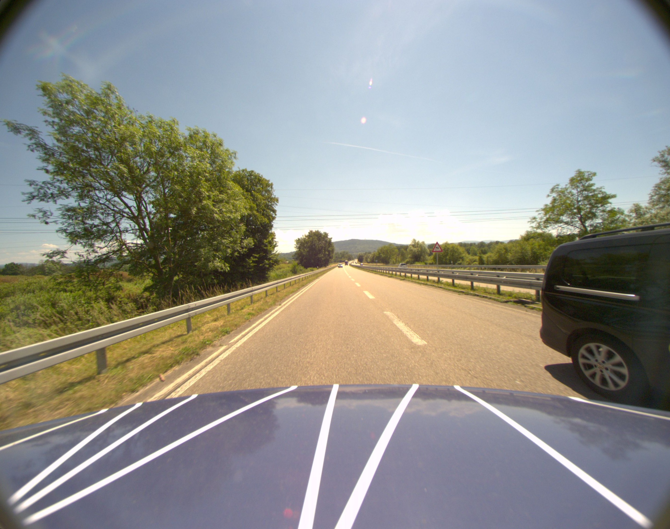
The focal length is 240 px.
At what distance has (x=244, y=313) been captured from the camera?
26.6ft

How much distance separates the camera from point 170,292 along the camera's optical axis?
13.3 meters

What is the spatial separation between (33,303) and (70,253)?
11.1 m

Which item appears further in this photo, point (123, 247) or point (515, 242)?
point (515, 242)

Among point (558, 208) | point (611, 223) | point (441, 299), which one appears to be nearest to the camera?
point (441, 299)

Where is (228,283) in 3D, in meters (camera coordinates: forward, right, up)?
(17.15, -7.83, -1.20)

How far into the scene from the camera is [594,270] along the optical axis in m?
3.00

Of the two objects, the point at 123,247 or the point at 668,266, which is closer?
the point at 668,266

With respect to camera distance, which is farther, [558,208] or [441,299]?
[558,208]

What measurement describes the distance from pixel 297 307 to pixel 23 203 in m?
9.50

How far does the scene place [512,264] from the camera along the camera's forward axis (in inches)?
157

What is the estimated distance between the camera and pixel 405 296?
11422 millimetres

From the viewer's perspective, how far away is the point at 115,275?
908cm

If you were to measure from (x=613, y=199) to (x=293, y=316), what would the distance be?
36.5m

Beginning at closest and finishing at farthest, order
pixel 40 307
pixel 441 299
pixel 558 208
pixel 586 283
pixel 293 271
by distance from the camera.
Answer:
pixel 586 283, pixel 441 299, pixel 40 307, pixel 558 208, pixel 293 271

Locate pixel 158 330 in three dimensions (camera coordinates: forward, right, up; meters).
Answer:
(4.38, -3.32, -1.18)

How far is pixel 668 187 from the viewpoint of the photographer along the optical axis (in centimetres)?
2073

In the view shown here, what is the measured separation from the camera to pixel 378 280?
22.1 m

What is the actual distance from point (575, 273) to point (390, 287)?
495 inches

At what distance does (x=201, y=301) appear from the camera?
14.0m

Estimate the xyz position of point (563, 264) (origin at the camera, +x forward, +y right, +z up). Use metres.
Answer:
(3.18, 3.07, 0.04)

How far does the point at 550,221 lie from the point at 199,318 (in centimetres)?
3558

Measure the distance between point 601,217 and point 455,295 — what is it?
108 feet
